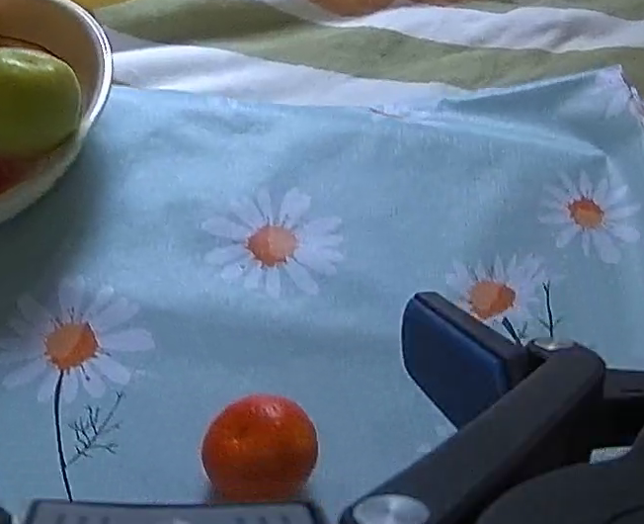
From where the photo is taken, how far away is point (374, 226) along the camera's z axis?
0.332 metres

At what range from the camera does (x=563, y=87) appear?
39.6 centimetres

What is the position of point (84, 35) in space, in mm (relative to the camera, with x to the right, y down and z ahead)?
(-123, -118, 357)

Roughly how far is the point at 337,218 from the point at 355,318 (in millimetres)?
53

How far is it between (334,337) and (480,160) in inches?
4.94

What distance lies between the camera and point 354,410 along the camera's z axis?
0.278 meters

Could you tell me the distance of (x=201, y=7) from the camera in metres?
0.693

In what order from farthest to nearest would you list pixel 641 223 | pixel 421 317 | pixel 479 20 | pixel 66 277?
pixel 479 20 > pixel 641 223 > pixel 66 277 > pixel 421 317

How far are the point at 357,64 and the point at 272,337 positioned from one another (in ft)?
1.463

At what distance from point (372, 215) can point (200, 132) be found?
0.322 ft

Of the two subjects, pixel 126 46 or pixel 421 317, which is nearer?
pixel 421 317

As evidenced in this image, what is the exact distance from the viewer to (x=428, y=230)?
0.333m

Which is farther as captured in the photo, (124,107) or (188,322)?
(124,107)

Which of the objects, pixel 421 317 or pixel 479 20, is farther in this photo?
pixel 479 20

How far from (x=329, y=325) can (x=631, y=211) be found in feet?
0.528

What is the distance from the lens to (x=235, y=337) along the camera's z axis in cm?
29.4

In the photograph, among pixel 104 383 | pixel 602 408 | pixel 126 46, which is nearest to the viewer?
pixel 602 408

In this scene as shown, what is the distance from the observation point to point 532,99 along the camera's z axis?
39.8 centimetres

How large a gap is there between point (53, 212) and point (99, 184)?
2.6 cm

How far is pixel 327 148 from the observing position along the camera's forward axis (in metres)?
0.360

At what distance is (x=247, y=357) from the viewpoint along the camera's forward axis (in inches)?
11.37

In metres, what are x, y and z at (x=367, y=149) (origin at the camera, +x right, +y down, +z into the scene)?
(0.023, -0.055, 0.362)

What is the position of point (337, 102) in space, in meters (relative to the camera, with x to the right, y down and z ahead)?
(0.015, -0.141, 0.649)
